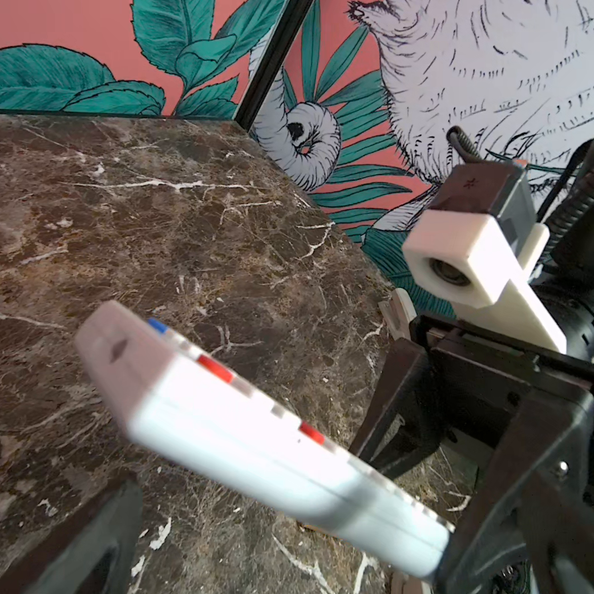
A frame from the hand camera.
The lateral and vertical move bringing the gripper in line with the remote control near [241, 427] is 16mm to the left and 30mm up.
